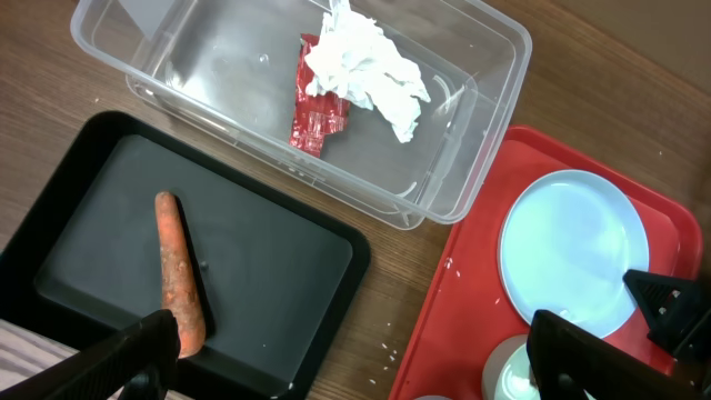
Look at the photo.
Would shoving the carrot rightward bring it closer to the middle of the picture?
yes
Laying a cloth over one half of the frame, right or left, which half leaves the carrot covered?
left
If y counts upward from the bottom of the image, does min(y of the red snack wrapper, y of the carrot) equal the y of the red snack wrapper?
no
